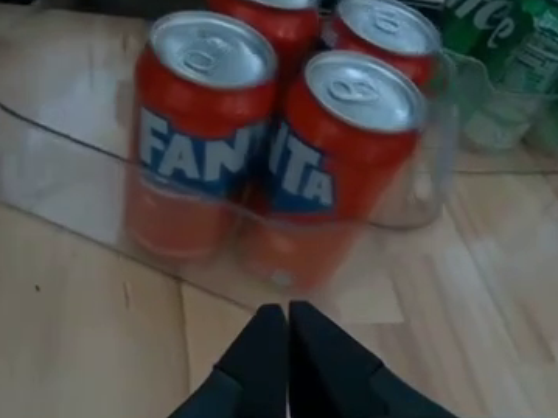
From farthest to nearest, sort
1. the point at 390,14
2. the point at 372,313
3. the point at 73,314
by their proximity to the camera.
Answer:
the point at 372,313 → the point at 390,14 → the point at 73,314

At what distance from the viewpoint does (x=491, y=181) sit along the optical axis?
435mm

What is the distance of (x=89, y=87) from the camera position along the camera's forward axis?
14.86 inches

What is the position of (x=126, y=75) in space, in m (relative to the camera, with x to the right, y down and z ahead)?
(-0.122, -0.107, 0.399)

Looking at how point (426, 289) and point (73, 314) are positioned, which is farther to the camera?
point (426, 289)

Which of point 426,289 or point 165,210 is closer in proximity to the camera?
point 165,210

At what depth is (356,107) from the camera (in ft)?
0.73

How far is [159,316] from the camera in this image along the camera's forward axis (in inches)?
10.61

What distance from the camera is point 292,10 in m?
0.26

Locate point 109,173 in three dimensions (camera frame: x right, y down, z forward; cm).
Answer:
(-11.3, -2.4, 32.7)

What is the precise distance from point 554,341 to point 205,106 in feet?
0.90

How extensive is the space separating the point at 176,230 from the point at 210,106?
0.275ft

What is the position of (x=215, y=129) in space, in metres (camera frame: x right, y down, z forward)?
(-0.028, -0.034, 0.222)

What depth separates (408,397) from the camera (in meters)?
0.07

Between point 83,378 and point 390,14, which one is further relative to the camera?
point 390,14

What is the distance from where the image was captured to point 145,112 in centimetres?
22.6

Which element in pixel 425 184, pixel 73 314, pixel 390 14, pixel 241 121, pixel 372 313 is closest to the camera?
pixel 241 121

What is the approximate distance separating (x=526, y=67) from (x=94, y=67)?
322 mm

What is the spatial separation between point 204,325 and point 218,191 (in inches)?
3.06

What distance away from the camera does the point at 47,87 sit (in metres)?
0.36

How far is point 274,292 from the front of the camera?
11.87 inches

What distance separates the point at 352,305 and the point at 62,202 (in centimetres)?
18.9

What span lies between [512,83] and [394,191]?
11.6cm
